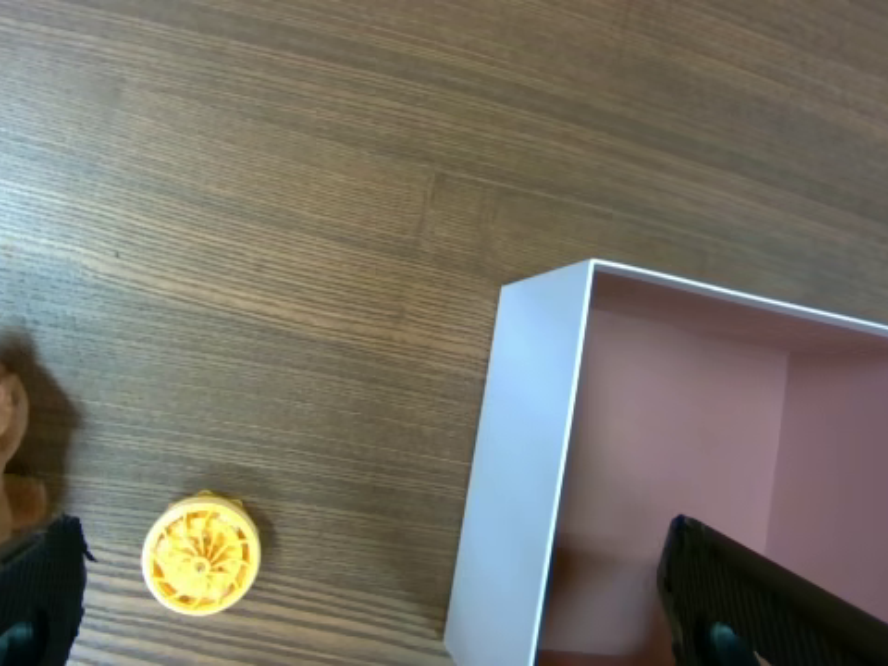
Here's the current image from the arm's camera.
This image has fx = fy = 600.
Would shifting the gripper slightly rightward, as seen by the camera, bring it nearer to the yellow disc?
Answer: no
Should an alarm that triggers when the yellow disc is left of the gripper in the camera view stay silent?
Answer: no
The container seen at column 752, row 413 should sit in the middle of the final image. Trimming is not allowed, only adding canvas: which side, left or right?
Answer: right
